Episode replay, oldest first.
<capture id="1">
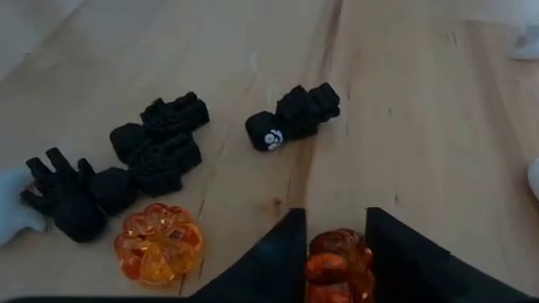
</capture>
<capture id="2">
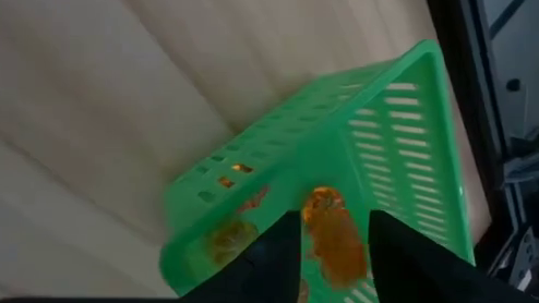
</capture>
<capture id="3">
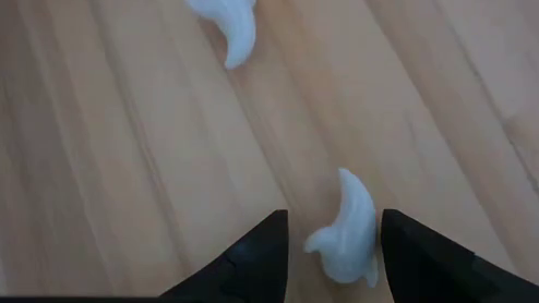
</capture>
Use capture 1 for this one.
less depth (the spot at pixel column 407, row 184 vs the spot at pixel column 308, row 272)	spot at pixel column 308, row 272
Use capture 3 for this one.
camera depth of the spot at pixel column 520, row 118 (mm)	114
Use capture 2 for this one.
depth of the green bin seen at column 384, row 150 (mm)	160
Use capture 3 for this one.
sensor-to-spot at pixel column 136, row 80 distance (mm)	126
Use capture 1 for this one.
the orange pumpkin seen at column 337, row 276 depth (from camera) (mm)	82
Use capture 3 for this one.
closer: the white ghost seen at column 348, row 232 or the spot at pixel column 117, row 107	white ghost seen at column 348, row 232
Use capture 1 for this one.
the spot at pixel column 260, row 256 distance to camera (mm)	73
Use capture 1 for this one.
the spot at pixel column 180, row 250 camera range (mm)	92
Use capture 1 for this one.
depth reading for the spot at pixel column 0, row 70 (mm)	145
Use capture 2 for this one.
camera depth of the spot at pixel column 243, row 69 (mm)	147
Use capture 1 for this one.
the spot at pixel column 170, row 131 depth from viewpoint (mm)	111
